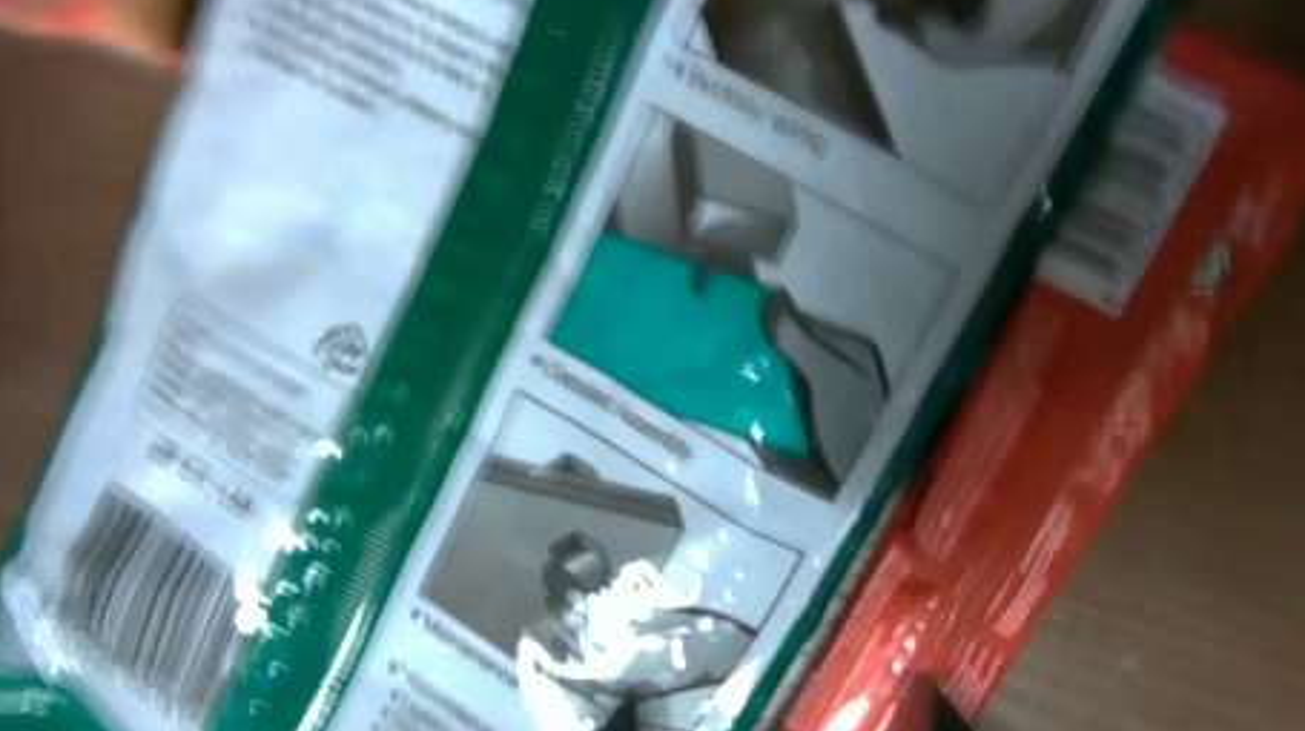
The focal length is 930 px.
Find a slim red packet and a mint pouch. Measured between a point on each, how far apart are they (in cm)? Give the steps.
Slim red packet: at (1226, 141), depth ~ 12.9 cm
Mint pouch: at (589, 236), depth ~ 13.9 cm
Gap across the image ~ 9.1 cm
Depth gap = 13.9 - 12.9 = 1.0 cm
Straight-line distance = sqrt(gap across the image**2 + depth gap**2) = sqrt(9.1**2 + 1.0**2) = 9.2 cm
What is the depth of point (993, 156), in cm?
12.7
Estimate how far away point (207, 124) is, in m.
0.151
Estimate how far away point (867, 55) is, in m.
0.126
